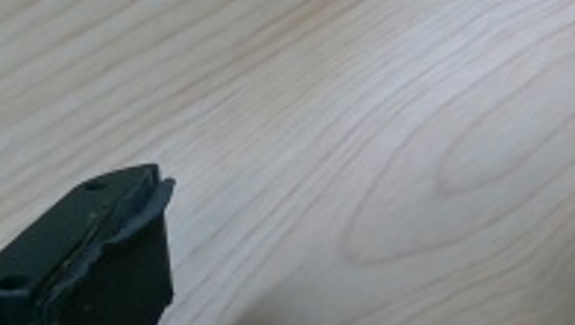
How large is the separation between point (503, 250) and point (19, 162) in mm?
107

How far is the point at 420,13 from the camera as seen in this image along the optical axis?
0.151m

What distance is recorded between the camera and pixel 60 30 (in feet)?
0.528

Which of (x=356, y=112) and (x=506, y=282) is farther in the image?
(x=356, y=112)

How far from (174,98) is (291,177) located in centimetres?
3.5

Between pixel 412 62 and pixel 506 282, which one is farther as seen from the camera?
pixel 412 62

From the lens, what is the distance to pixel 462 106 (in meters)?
0.138

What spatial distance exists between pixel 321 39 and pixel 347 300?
62 mm

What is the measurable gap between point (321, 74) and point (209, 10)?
0.104ft

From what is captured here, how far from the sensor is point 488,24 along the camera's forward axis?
14.6 cm

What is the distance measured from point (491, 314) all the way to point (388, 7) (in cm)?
7.6

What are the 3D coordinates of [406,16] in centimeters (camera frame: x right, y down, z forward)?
(2.8, -3.4, 15.1)

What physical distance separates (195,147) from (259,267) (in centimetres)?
3.2

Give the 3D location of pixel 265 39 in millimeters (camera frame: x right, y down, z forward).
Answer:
(-5, -28, 153)

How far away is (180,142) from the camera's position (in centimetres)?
14.7

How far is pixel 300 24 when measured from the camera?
153 mm

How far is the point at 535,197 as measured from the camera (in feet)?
0.412

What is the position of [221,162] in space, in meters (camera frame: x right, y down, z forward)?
(-0.014, 0.000, 0.142)

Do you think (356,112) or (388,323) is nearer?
(388,323)

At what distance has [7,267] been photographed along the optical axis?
0.240 ft

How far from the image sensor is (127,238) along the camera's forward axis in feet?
0.280
